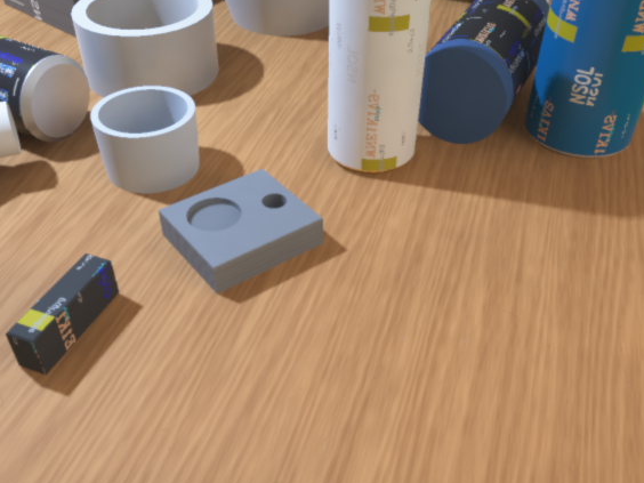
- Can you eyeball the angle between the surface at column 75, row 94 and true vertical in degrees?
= 0
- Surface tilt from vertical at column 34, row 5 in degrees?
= 0
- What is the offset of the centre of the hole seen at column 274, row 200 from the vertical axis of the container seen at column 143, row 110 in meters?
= 0.095
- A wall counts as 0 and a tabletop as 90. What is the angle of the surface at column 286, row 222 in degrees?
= 90
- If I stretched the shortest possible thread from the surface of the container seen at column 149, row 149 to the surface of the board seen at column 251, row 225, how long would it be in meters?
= 0.033
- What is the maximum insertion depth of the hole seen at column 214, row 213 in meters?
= 0.004
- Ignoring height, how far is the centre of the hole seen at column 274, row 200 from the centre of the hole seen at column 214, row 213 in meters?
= 0.032
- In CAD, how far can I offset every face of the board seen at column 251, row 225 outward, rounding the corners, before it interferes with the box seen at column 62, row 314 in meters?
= 0.038
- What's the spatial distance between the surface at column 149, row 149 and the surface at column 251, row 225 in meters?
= 0.078
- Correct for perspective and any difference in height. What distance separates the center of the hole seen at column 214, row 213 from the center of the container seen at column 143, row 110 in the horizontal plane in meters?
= 0.082
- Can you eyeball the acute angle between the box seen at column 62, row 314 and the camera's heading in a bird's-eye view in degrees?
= 21
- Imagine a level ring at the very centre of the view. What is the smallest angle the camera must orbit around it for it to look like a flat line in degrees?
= 40
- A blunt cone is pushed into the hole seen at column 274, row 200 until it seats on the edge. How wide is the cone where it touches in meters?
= 0.013
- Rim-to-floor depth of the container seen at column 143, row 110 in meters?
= 0.035
